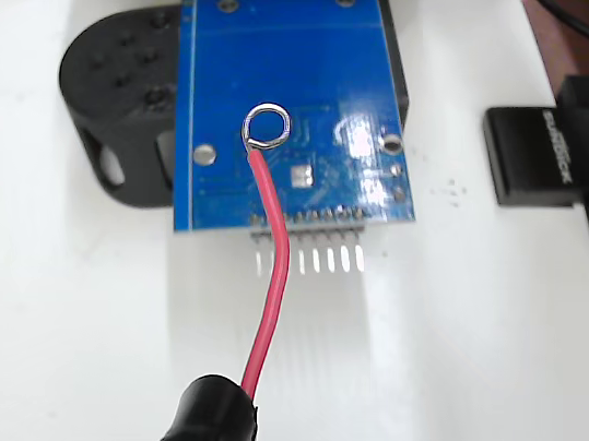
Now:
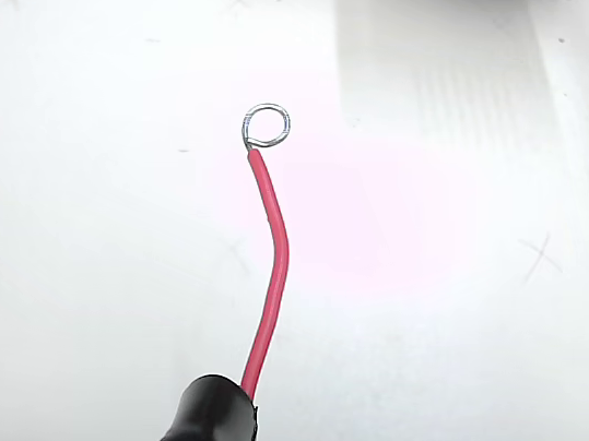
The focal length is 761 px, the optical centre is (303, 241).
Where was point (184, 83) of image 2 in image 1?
[47, 353]
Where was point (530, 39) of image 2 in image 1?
[351, 261]
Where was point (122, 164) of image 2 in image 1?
[10, 430]
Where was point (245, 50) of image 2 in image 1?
[92, 316]
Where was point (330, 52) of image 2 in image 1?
[162, 311]
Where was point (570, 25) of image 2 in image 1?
[397, 232]
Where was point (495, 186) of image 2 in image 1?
[306, 427]
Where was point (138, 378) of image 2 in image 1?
out of view
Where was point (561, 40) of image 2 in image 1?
[384, 255]
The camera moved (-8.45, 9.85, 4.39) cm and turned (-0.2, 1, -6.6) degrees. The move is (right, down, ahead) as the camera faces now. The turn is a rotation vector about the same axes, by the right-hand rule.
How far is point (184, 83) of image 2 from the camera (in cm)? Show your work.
Match in image 1: (47, 353)
Lens distortion: too large to triangulate
Depth: about 28.5 cm
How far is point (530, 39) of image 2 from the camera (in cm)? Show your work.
Match in image 1: (351, 261)
Lens distortion: too large to triangulate
Depth: about 30.6 cm
